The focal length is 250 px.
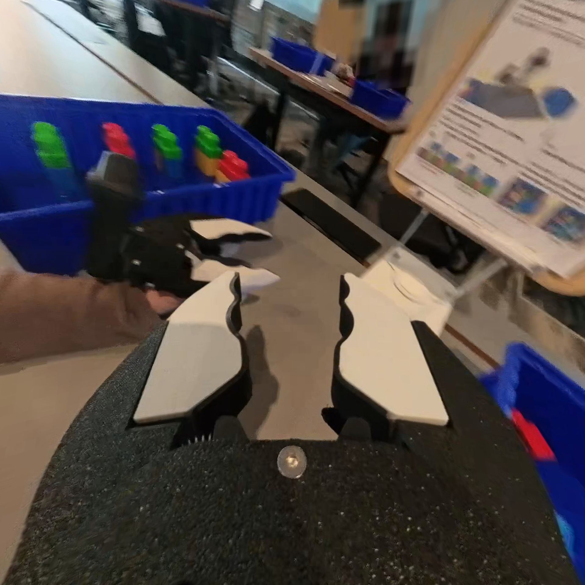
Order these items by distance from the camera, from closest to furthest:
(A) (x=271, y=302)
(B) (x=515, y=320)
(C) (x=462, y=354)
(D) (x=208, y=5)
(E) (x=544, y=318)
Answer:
(A) (x=271, y=302) → (C) (x=462, y=354) → (B) (x=515, y=320) → (E) (x=544, y=318) → (D) (x=208, y=5)

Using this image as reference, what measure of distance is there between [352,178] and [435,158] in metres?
2.575

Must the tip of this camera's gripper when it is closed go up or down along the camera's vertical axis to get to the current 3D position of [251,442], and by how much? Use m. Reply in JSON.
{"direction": "down", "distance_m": 0.042}

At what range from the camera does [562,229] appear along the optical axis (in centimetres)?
32.9

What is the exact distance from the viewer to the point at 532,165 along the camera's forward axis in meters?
0.328

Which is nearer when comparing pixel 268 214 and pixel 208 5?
pixel 268 214

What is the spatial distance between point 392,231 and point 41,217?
1.335 metres

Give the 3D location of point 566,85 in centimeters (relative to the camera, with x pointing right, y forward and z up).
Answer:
(33.2, 29.7, 25.0)

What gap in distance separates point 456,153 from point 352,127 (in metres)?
1.487

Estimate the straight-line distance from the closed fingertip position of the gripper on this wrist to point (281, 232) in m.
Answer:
0.375

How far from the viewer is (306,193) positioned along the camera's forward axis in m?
0.632

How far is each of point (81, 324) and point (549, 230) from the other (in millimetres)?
582

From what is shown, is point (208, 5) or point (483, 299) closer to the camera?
point (483, 299)

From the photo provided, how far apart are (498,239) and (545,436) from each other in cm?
28.5

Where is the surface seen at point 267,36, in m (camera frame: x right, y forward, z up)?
(-0.392, 3.872, 4.040)

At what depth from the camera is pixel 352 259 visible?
20.21 inches

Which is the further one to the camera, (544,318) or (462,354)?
(544,318)

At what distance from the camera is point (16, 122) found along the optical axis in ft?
1.157

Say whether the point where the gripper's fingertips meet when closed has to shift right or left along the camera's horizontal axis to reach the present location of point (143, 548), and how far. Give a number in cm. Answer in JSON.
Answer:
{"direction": "left", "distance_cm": 2.3}

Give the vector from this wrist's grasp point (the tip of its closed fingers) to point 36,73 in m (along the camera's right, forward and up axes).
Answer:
(-0.629, 0.460, 0.527)

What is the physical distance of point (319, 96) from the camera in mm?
1690

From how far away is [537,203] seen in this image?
33.5cm

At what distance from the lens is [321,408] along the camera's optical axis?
302 millimetres

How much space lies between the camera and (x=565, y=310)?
7.369 feet

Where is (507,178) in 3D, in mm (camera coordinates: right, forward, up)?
(301, 344, 159)

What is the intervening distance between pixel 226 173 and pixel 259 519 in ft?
1.746

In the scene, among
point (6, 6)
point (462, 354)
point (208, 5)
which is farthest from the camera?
point (208, 5)
